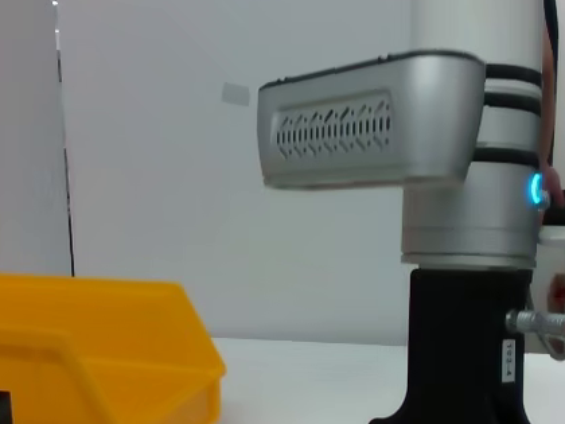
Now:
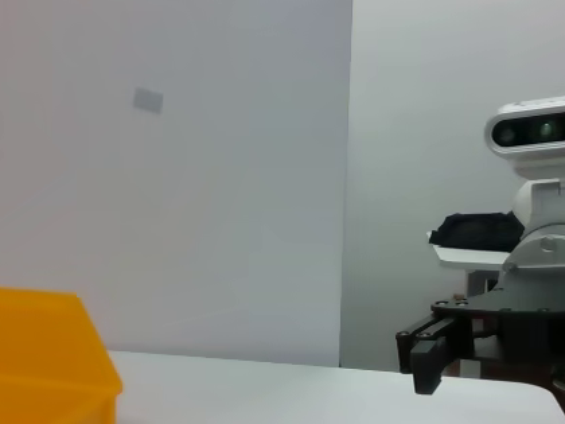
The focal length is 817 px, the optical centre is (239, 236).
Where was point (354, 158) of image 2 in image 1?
hidden
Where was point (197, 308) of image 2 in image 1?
[291, 293]
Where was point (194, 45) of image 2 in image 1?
[279, 36]
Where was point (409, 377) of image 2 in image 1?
hidden
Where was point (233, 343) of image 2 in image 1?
[328, 327]
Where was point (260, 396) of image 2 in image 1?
[357, 377]
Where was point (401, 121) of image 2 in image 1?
hidden
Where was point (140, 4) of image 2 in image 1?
[226, 0]
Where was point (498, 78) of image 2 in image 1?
out of view
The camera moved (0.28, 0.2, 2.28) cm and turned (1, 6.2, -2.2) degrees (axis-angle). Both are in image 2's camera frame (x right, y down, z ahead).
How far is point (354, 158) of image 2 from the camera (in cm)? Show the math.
Same point in image 1: hidden, so can't triangulate
Depth by eye ≈ 252.7 cm
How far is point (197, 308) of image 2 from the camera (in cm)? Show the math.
Same point in image 1: (291, 293)
Lens distortion: small
With the camera's turn undone = (291, 293) rotated by (-1, -6.2, 2.2) degrees = (200, 308)
Shift in x = 200 - 197 = 3 px, too small to triangulate
Depth by eye ≈ 86.2 cm
